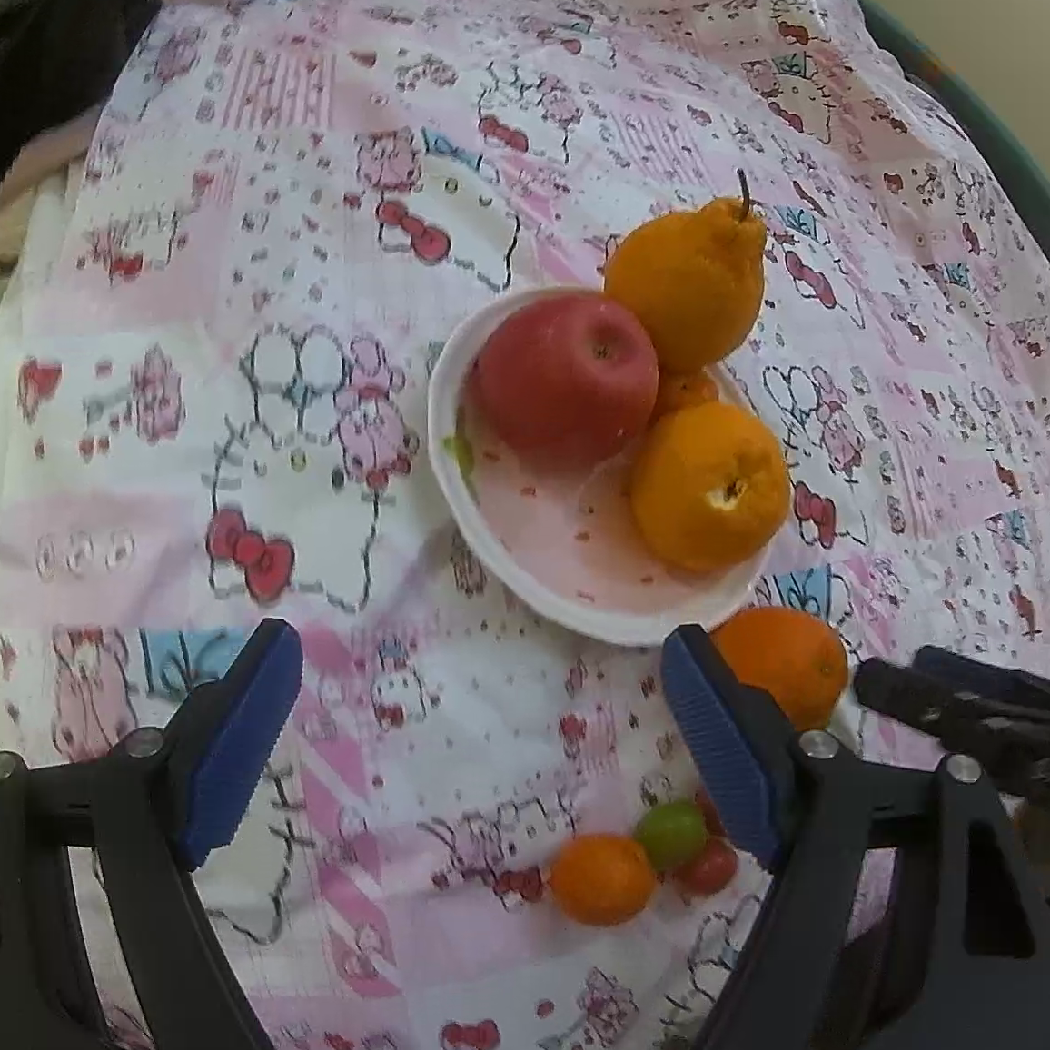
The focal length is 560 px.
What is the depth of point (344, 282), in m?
0.28
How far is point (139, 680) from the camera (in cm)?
18.5
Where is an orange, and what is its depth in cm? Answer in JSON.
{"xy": [710, 475], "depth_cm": 23.0}
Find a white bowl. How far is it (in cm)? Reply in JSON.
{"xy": [559, 540], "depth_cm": 26.8}
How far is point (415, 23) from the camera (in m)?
0.41
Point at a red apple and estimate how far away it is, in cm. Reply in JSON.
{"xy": [564, 381], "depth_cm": 22.9}
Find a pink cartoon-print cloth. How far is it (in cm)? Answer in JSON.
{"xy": [397, 134], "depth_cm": 33.6}
